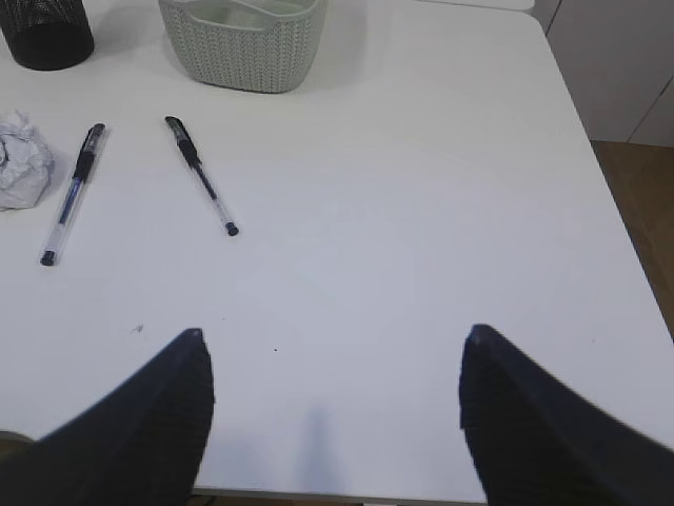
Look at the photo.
distance left right from fingers to the pen at [87, 153]? A rough figure will do. Tell me briefly.

205 millimetres to the left.

